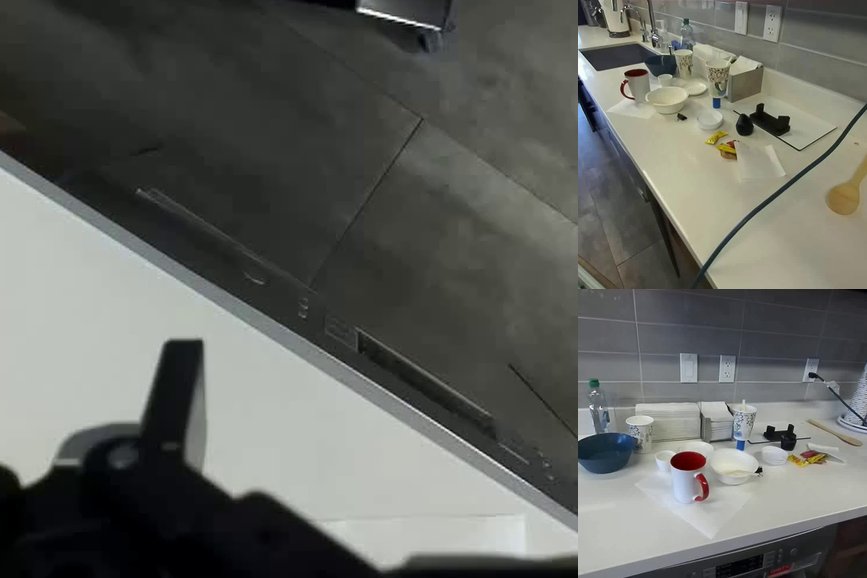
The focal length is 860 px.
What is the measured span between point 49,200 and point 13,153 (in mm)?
50

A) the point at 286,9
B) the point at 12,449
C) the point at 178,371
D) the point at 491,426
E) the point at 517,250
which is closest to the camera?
the point at 178,371

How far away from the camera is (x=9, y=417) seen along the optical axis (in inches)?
20.81

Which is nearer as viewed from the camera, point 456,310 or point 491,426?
point 491,426

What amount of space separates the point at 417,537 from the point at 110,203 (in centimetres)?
29.6

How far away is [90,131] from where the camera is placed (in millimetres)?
1341

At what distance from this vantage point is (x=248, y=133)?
4.421ft

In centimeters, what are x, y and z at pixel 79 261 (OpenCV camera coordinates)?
(-12.5, -1.7, 50.9)

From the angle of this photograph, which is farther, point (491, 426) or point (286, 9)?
point (286, 9)

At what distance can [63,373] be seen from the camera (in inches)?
20.60

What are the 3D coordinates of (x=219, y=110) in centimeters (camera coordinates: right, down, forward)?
(-11.0, -27.9, 133.9)

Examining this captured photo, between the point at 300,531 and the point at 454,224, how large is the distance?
132.8 cm

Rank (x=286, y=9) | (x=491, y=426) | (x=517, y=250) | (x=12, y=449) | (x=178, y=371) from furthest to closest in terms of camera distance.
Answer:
(x=517, y=250) → (x=286, y=9) → (x=491, y=426) → (x=12, y=449) → (x=178, y=371)

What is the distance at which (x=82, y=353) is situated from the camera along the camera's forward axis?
0.521 metres

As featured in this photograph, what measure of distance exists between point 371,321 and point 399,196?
209 mm

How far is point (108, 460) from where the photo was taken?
0.378 feet

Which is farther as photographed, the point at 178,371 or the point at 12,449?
the point at 12,449

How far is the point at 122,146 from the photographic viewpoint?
1.347 metres

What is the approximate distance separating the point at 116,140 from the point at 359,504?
0.933 meters

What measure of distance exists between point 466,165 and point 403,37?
223 mm

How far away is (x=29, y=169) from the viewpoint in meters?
0.510

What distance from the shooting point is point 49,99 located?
1.327 metres

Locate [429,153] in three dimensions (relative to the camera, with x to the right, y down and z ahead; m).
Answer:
(0.222, -0.215, 1.363)
